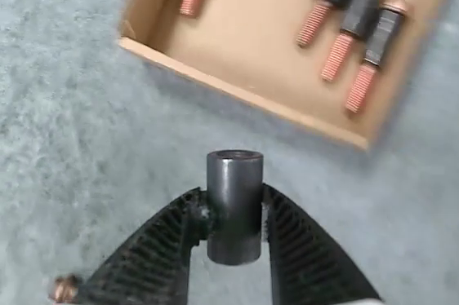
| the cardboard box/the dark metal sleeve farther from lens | the cardboard box |
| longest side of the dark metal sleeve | 3.9 cm |
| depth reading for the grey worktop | 24.5 cm |
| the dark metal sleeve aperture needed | 1.8 cm |
